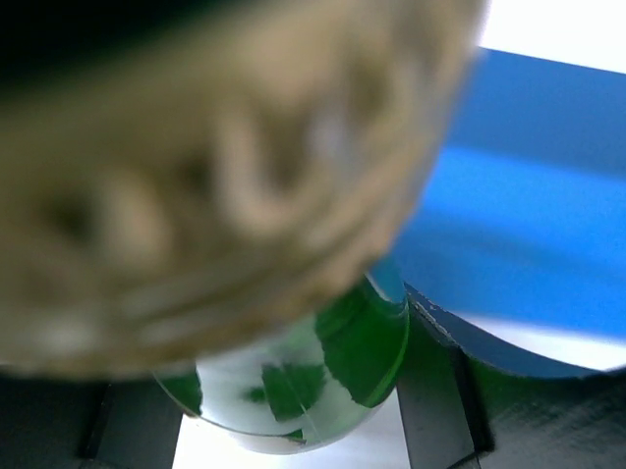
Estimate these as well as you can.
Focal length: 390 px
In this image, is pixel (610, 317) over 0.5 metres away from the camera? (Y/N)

N.

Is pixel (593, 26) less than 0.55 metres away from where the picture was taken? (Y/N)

Y.

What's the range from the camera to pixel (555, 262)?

Approx. 0.230 metres.

